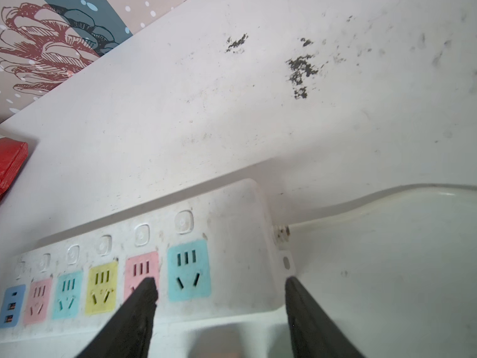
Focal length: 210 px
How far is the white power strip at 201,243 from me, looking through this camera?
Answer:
about 5.9 in
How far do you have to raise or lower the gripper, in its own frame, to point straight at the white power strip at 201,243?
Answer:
down: 1.0 in
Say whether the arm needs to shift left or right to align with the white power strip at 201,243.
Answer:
left
